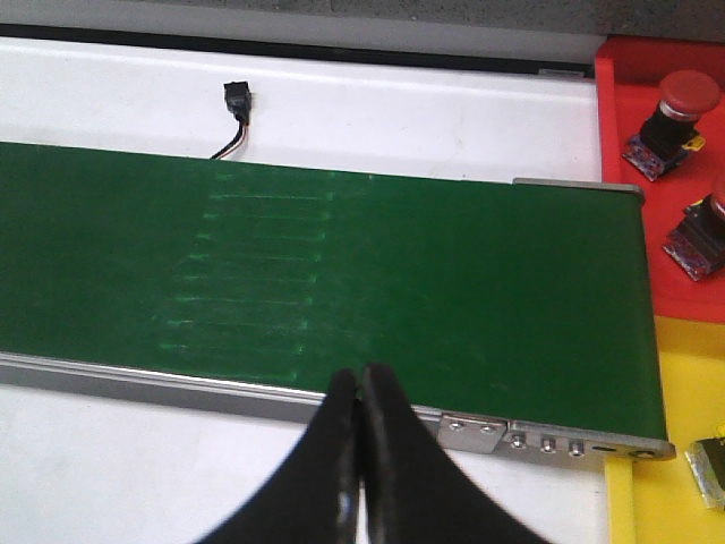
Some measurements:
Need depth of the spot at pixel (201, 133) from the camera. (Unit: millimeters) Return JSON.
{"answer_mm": 480}
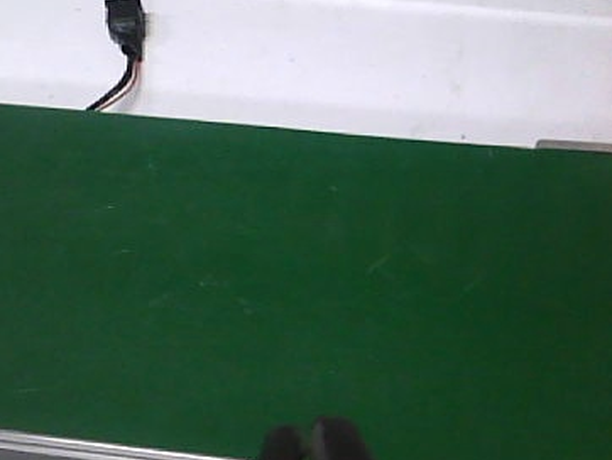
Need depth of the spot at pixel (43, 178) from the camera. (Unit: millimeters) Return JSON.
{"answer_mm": 359}
